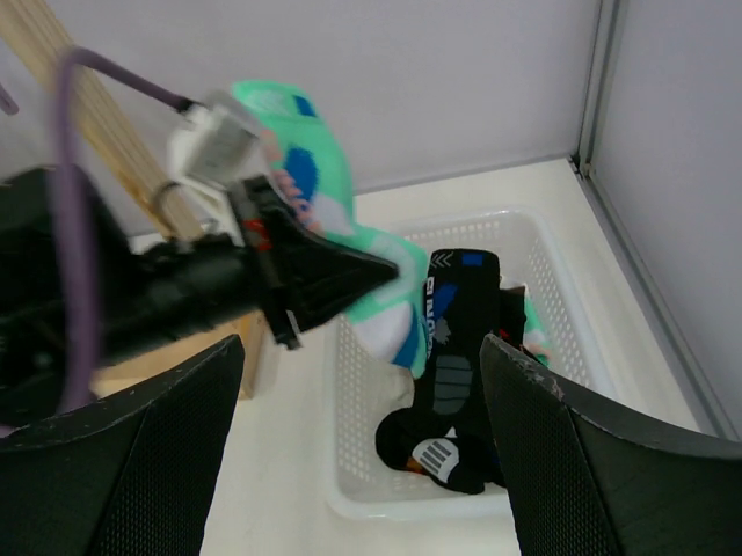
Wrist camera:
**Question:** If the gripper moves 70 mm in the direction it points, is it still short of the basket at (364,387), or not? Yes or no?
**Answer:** Yes

